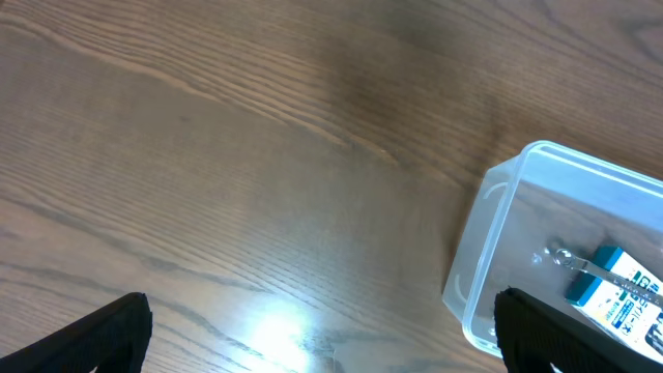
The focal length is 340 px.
Measured from the fingertips, the slim metal wrench is 383mm away.
